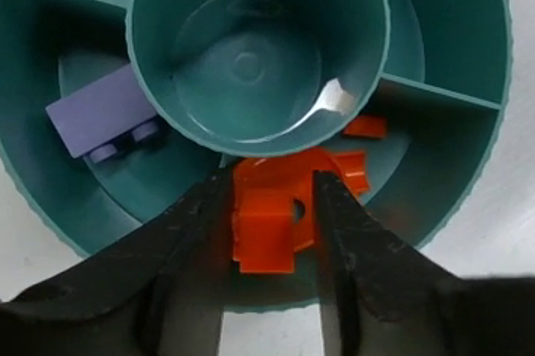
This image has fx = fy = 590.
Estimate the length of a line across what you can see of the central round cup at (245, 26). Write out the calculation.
Real span: about 6.1 cm
Opposite edges: (126, 26), (388, 26)
Span in the image = 388 - 126 = 262 px
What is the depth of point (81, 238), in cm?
15.9
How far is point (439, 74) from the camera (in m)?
0.210
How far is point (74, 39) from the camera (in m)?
0.208
